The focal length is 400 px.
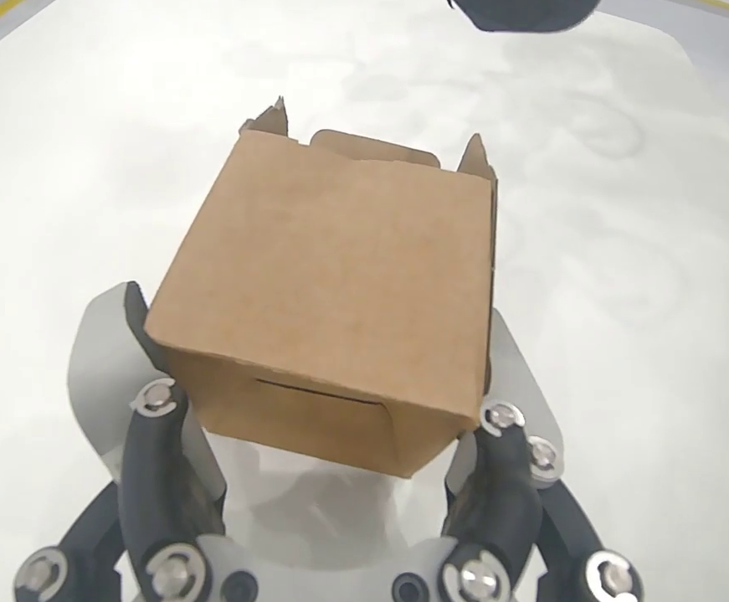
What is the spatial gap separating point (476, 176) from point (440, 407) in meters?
0.077

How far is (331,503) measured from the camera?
5.53 inches

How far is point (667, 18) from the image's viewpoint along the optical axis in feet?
6.834

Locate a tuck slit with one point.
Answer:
(320, 392)

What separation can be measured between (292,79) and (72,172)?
0.530 ft

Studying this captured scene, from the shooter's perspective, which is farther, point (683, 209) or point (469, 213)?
point (683, 209)

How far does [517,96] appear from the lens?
314mm

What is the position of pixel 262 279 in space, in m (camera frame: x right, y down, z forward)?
(-0.025, -0.005, 0.098)

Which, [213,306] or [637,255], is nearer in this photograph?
[213,306]

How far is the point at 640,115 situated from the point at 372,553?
0.372m

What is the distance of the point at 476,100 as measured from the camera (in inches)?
11.89

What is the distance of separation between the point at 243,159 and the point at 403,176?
0.049 m

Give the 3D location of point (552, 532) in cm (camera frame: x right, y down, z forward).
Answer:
(3.6, 4.4, 7.7)

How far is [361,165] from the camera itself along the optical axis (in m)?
0.125

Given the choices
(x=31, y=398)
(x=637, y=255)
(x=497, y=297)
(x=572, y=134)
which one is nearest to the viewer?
(x=31, y=398)

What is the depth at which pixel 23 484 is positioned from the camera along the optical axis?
0.125 meters

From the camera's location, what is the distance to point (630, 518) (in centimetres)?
15.4

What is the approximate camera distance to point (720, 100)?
1657mm
